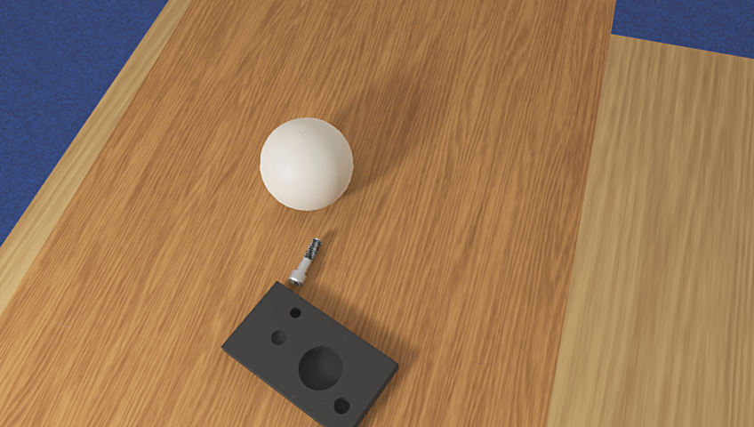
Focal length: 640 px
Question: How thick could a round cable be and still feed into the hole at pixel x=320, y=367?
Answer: 0.03 m

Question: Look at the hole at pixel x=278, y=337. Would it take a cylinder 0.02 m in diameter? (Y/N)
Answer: N

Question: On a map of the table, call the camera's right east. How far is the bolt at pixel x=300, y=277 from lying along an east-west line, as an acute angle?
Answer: 66°

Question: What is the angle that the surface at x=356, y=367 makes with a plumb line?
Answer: 90°

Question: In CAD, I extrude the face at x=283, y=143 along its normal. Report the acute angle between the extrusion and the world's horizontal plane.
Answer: 69°

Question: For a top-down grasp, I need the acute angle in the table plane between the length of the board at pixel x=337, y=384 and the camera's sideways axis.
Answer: 36°

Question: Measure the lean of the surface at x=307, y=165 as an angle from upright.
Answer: 53°

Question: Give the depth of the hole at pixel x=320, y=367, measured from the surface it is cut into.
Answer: 0.01 m

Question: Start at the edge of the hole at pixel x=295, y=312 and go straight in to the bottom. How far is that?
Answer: 0.01 m

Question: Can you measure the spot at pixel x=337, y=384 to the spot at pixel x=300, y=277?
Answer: 0.08 m

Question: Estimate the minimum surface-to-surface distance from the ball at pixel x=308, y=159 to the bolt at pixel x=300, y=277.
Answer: 0.02 m

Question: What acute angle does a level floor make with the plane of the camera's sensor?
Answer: 30°

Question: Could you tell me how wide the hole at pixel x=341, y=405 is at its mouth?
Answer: 0.01 m

